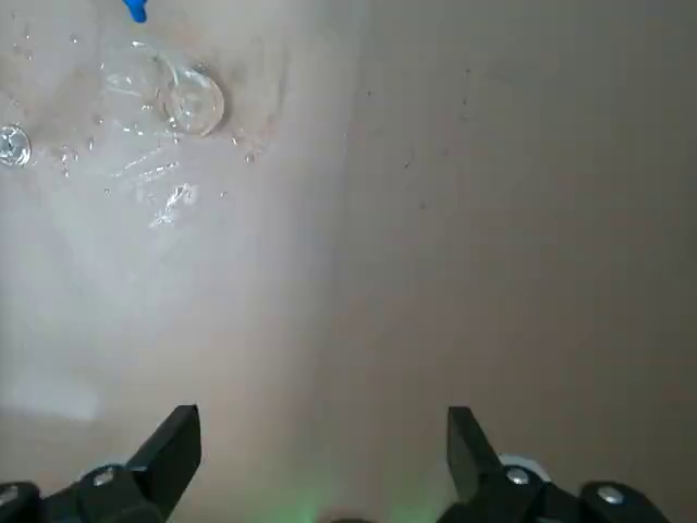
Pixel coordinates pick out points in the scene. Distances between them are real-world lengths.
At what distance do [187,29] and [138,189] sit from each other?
220 millimetres

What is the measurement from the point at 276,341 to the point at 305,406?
0.110 meters

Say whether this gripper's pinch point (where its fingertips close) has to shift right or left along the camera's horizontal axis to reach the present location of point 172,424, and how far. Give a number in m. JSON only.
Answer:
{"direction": "left", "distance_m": 0.043}

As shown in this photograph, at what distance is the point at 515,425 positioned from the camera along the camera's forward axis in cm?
59.1

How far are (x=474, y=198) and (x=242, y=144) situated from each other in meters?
0.310

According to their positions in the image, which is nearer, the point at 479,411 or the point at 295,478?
the point at 479,411

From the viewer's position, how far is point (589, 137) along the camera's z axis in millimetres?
503

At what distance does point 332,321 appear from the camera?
0.593 meters

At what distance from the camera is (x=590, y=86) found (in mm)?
491

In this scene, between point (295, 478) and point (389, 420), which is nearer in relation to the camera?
point (389, 420)

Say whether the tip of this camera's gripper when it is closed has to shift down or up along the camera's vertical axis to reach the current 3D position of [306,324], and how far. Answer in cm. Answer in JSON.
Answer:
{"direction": "down", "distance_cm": 3.1}

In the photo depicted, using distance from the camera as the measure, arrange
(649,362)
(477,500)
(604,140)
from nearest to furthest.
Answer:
(477,500)
(604,140)
(649,362)

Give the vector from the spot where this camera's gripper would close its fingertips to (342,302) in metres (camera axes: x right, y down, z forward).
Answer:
(-0.002, -0.001, 0.430)

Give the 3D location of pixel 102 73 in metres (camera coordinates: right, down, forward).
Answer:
(-0.331, -0.255, 0.561)

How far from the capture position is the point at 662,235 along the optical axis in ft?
1.689

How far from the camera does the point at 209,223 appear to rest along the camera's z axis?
1.922 ft

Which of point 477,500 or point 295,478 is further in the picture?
point 295,478

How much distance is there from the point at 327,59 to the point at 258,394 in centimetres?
47.7

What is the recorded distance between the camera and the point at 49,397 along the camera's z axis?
68.2 cm

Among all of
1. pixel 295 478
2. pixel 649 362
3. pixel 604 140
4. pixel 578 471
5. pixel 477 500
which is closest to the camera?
pixel 477 500

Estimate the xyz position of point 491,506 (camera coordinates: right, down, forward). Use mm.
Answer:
(29, 49, 85)

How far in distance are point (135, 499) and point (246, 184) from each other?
515 millimetres

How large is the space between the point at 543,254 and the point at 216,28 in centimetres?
50.6

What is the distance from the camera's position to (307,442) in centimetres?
63.9

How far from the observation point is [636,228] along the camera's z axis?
1.695 ft

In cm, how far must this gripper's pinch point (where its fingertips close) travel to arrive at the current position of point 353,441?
51.9

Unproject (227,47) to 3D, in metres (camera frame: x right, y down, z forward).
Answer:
(-0.156, -0.275, 0.533)
